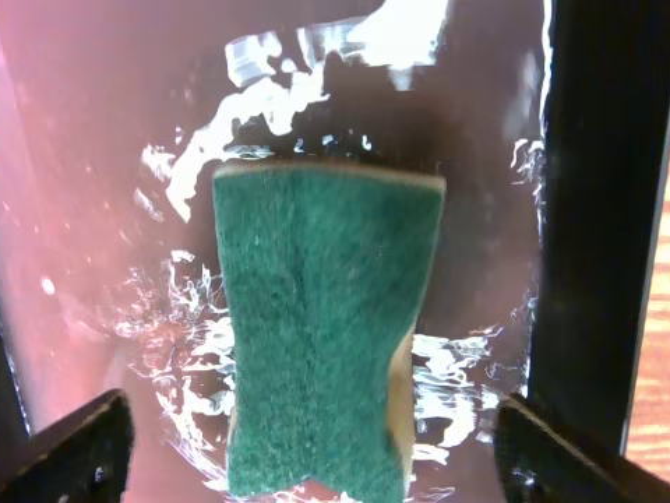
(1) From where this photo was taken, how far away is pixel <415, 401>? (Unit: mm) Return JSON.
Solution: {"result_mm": 148}
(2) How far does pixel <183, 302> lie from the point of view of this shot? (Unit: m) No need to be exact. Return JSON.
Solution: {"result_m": 0.14}
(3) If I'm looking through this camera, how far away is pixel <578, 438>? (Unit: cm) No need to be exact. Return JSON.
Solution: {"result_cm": 7}
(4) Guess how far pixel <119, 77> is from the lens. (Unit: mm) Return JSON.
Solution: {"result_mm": 124}
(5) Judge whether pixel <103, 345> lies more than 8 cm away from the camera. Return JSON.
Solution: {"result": true}
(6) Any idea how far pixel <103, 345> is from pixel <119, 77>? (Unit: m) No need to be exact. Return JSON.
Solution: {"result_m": 0.09}
